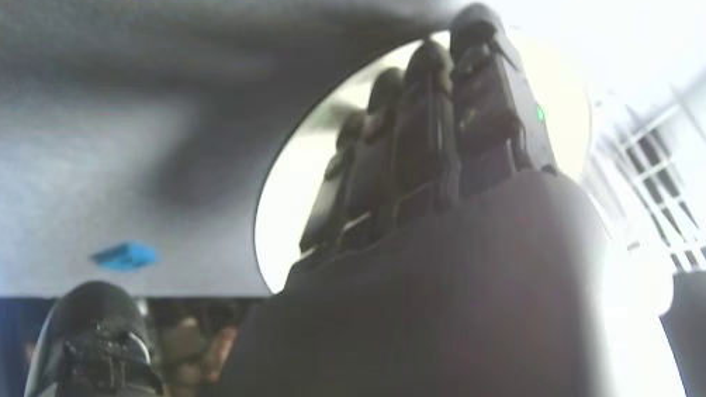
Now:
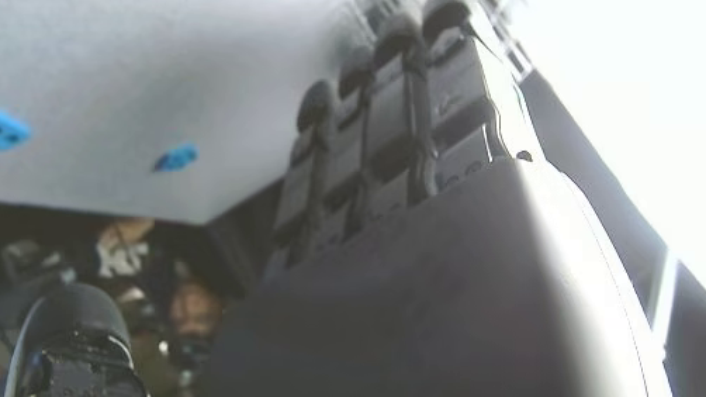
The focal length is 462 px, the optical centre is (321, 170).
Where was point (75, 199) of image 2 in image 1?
[178, 289]
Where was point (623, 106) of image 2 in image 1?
out of view
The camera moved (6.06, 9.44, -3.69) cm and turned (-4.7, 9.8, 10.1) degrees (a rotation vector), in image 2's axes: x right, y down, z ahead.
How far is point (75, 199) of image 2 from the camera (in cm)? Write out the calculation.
Same point in image 1: (178, 289)
Lens distortion: small
Without the rotation = (178, 289) rotated by (4.7, -9.8, -10.1) degrees = (112, 287)
Shift in y = 287 - 199 = 88 px
Pixels from centre = 287 - 170 = 117 px
Depth = (focal length * move down - pixels from centre * move ahead) / shift = (462 * 9.44 - 117 * (-3.69)) / 88 = (4361.28 - (-431.73)) / 88 = 4793.01 / 88 = 54.5 cm
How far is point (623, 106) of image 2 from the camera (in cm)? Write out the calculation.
Same point in image 1: out of view, so can't triangulate
Estimated depth ~ 56.9 cm
